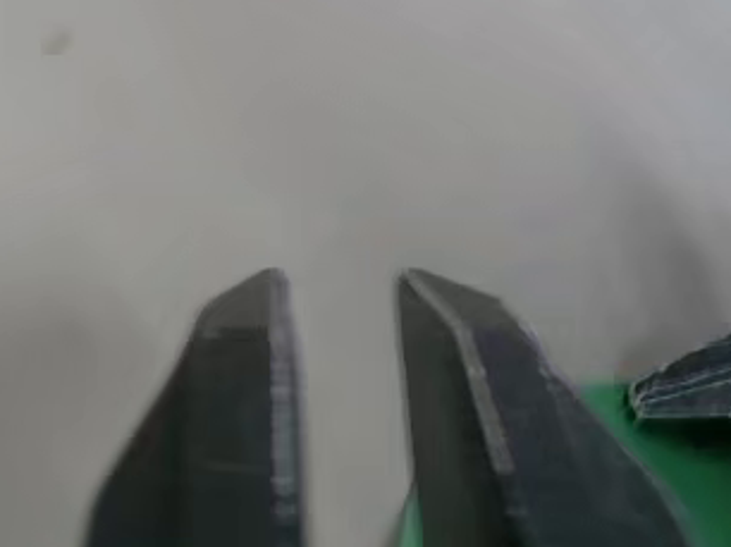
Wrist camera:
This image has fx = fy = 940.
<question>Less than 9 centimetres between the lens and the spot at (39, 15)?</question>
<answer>no</answer>
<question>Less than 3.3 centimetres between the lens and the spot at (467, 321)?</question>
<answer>no</answer>
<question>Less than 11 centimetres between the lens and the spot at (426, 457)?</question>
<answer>yes</answer>
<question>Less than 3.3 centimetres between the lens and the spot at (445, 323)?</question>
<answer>no</answer>
